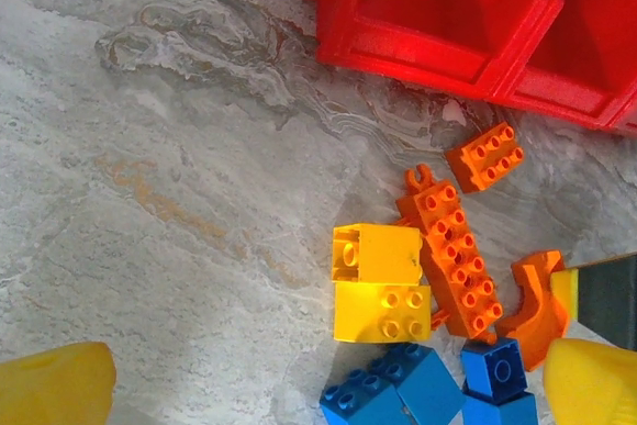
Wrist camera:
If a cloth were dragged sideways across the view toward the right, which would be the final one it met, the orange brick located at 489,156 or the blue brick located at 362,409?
the orange brick
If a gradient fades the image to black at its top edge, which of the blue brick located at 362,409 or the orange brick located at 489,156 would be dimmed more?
the orange brick
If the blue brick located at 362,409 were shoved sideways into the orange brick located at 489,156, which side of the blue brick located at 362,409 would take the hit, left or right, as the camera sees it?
right
